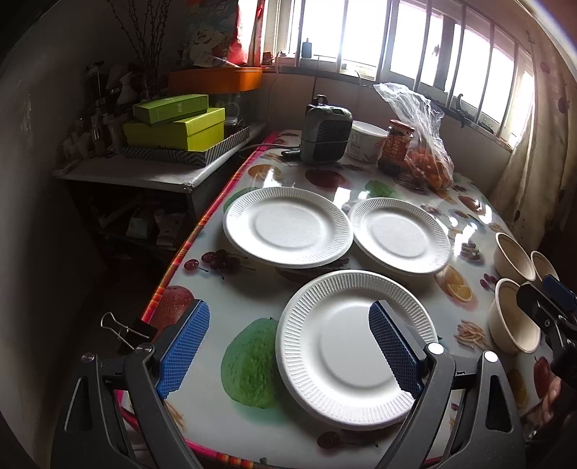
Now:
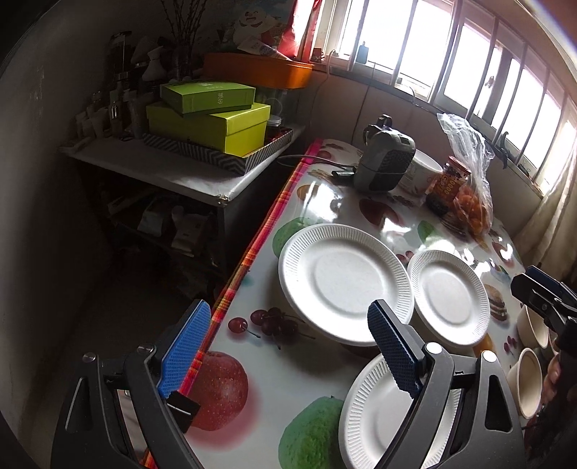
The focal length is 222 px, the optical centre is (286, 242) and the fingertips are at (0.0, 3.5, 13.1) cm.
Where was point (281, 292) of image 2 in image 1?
[225, 237]
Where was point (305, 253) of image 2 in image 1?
[249, 208]
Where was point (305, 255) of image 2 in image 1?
[248, 210]
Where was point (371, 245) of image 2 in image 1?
[310, 198]
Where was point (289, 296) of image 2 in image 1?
[232, 240]
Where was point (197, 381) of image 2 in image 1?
[157, 310]
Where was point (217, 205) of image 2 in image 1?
[183, 191]
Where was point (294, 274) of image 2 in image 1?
[236, 224]
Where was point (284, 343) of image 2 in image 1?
[227, 274]
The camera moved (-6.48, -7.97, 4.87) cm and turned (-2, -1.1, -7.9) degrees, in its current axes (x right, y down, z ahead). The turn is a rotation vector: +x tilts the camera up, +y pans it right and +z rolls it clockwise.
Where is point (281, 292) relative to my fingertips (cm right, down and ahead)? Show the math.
In image 1: (225, 237)
Lens distortion: small
With the camera's turn undone = (225, 237) rotated by (2, 1.1, 7.9) degrees = (231, 221)
Parallax in y = 221 - 292 = -71 px
Pixels from centre = 221 - 242 = -21 px
Depth = (focal length · move down - pixels from centre · move ahead) / parallax = (222 · (-7.97) - (-21) · 4.87) / (-71) = (-1769.34 - (-102.27)) / (-71) = -1667.07 / (-71) = 23.5 cm
Right of the camera ≈ -0.5 cm
Down from the camera ≈ 5.5 cm
Offset = (right, down, depth) - fingertips = (-0.5, 5.5, 23.5) - (0.0, 3.5, 13.1) = (-0.5, 2.0, 10.4) cm
If I closed now, would that point be between the fingertips? no
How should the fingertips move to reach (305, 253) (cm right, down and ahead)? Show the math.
In image 1: (249, 208)
Lens distortion: small
With the camera's turn undone = (249, 208) rotated by (2, 1.1, 7.9) degrees = (259, 196)
Parallax in y = 196 - 253 = -57 px
Pixels from centre = 196 - 242 = -46 px
Depth = (focal length · move down - pixels from centre · move ahead) / parallax = (222 · (-7.97) - (-46) · 4.87) / (-57) = (-1769.34 - (-224.02)) / (-57) = -1545.32 / (-57) = 27.1 cm
Right of the camera = (x - centre x) · depth / focal length = (305 - 286) · 27.1 / 222 = 2.3 cm
Down from the camera = (y - centre y) · depth / focal length = (253 - 242) · 27.1 / 222 = 1.3 cm
Offset = (right, down, depth) - fingertips = (2.3, 1.3, 27.1) - (0.0, 3.5, 13.1) = (2.3, -2.2, 14.0) cm
If I closed now, would that point be between the fingertips? no
